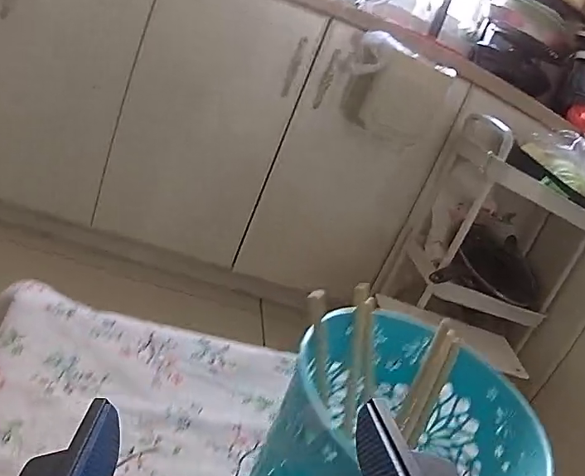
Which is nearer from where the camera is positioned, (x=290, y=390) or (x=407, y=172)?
(x=290, y=390)

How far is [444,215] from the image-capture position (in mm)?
1185

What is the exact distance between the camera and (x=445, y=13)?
4.783 feet

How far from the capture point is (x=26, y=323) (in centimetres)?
35.1

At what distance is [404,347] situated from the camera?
0.269 m

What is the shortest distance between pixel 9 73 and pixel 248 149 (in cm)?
60.0

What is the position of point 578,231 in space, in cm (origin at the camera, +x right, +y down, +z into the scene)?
(71.7, -2.8, 113.2)

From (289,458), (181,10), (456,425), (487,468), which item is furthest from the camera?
(181,10)

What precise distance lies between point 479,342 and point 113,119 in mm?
973

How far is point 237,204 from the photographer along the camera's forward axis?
1231mm

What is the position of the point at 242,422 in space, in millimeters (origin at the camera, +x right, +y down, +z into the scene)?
(-36, 139, 366)

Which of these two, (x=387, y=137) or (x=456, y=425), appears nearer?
(x=456, y=425)

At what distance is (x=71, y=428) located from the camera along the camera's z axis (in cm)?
29.3

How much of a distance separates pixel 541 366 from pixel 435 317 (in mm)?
340

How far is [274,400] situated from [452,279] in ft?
2.505

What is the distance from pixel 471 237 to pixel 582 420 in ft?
1.685

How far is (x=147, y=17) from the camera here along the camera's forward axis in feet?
3.316

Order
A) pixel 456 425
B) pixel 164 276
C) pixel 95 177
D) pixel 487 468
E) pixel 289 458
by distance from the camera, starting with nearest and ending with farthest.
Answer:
pixel 289 458
pixel 487 468
pixel 456 425
pixel 95 177
pixel 164 276

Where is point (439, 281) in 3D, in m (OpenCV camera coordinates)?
(0.304, 0.085, 1.018)

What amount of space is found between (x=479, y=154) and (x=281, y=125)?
0.448 metres

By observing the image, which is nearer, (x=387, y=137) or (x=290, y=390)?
(x=290, y=390)

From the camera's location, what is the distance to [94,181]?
3.821ft

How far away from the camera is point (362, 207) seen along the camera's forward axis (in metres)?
1.259
